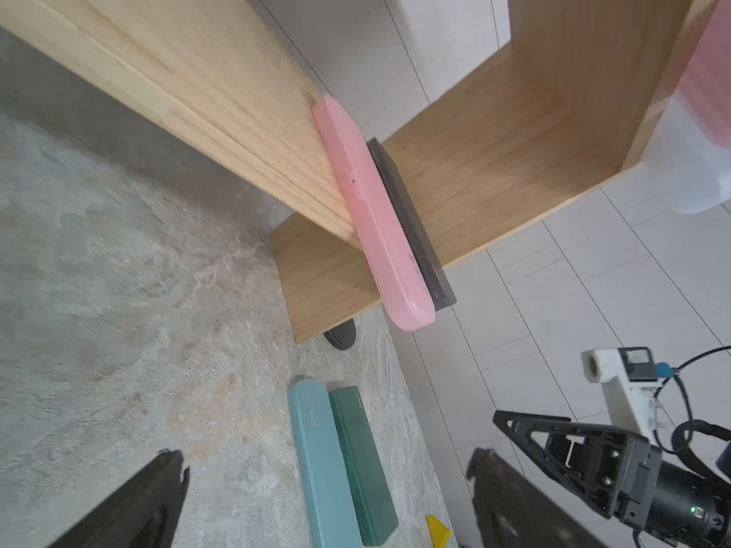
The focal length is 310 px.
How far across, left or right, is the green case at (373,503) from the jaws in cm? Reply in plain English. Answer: Should be 6.3 cm to the right.
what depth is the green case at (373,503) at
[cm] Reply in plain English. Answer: 43.0 cm from the camera.
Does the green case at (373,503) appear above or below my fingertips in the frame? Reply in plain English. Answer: The green case at (373,503) appears below the fingertips in the frame.
